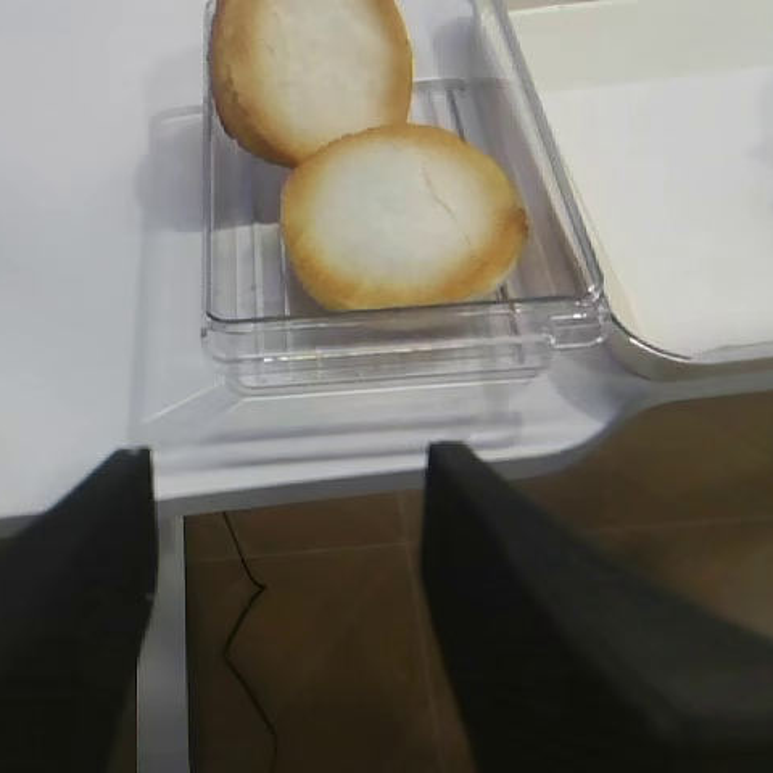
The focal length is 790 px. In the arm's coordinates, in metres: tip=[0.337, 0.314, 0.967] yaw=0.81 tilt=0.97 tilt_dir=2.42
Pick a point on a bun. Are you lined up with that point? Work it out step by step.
Bun: pixel (400, 216)
Going straight down, the gripper lands at: (309, 707)
Offset right in the picture ≈ 0.041 m
Offset up in the picture ≈ 0.167 m
Picture right, in the arm's axes = (cos(yaw), sin(yaw)) = (cos(0.81), sin(0.81)) = (0.689, 0.724)
Picture up, in the arm's axes = (-sin(yaw), cos(yaw)) = (-0.724, 0.689)
Move = offset right × picture right + offset up × picture up = 0.041 × (0.689, 0.724) + 0.167 × (-0.724, 0.689) = (-0.093, 0.145) m
New position = tip + move = (0.337, 0.314) + (-0.093, 0.145) = (0.244, 0.459) m
Length of the move = √((-0.093)² + 0.145²) = 0.172 m
Lined up (within 0.02 m)? 0.172 ≥ 0.02, so no
